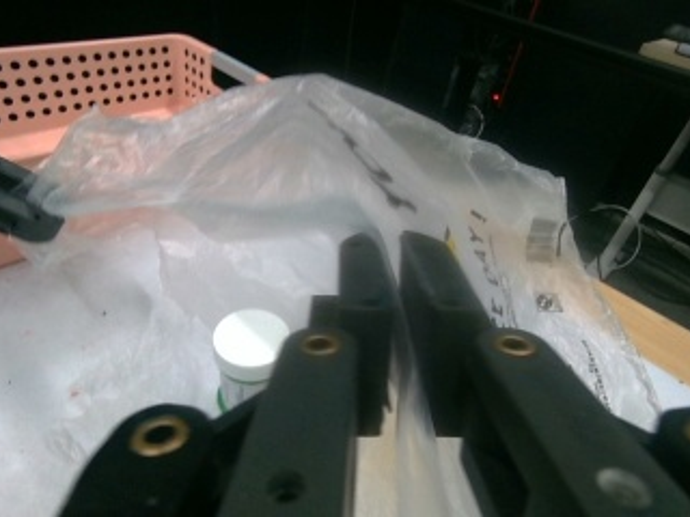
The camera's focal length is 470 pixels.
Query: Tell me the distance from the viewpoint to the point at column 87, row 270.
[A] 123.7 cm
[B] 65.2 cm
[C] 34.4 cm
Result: [C] 34.4 cm
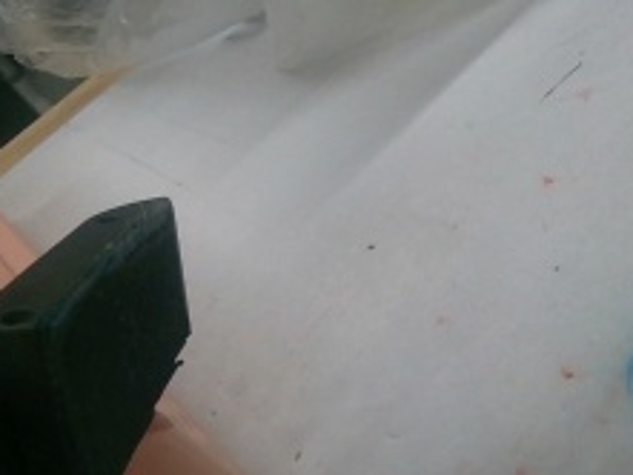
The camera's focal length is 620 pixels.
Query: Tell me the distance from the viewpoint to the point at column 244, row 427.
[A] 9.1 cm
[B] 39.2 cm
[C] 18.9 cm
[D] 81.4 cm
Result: [C] 18.9 cm
